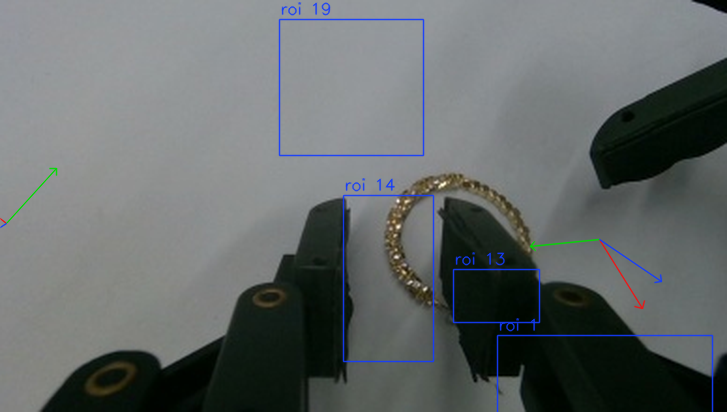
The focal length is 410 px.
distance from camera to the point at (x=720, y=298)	12cm
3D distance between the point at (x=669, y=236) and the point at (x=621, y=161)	4cm
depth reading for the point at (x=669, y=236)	13cm
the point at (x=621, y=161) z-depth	11cm
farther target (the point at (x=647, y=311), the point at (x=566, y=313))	the point at (x=647, y=311)
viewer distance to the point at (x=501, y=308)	7cm
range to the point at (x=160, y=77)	14cm
